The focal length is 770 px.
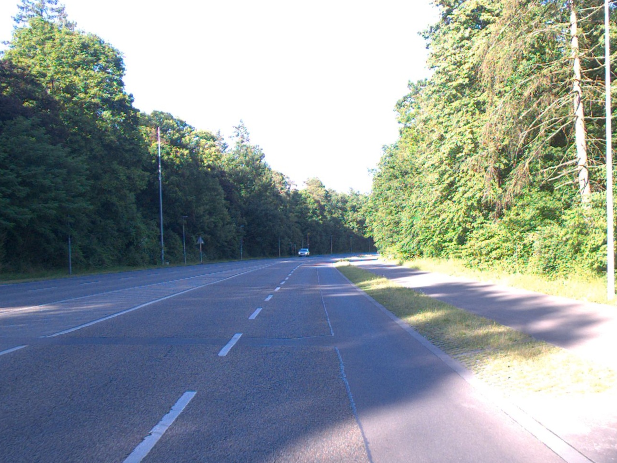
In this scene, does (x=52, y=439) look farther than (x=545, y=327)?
No

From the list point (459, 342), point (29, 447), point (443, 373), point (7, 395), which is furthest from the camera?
point (459, 342)

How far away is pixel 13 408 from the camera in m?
7.51

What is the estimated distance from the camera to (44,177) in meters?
45.9

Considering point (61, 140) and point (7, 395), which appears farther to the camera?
point (61, 140)

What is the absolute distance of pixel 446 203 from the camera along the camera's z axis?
44.8m

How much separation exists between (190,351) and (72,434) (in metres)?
5.37

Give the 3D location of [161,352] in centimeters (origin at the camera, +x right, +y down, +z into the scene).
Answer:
(-223, 175, 1170)

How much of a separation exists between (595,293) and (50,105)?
4377cm

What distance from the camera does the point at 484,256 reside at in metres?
38.0

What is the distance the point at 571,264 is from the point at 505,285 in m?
3.40

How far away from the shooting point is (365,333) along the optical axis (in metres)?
14.6

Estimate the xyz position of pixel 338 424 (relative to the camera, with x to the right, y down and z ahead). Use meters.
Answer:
(0.27, 1.63, 6.80)

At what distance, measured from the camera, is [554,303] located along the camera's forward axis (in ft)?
67.1

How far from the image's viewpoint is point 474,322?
619 inches

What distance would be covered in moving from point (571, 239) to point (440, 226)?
20980 mm

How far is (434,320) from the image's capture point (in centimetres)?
1688

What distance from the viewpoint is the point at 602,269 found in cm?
2441

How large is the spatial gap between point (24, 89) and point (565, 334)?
156 feet

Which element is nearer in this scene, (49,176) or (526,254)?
(526,254)

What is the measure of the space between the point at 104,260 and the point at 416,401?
57808 millimetres

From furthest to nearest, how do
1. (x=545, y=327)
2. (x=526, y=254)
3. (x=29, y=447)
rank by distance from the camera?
(x=526, y=254), (x=545, y=327), (x=29, y=447)

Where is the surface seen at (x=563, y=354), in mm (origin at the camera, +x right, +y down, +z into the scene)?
(3704, 1697, 11037)
